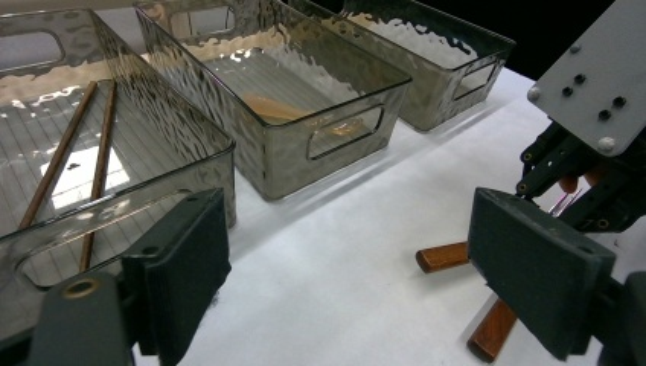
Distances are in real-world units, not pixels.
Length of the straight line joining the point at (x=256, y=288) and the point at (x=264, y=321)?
Approx. 2.2 cm
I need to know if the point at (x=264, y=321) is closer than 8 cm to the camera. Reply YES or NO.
NO
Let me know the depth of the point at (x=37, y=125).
Approx. 30.0 cm
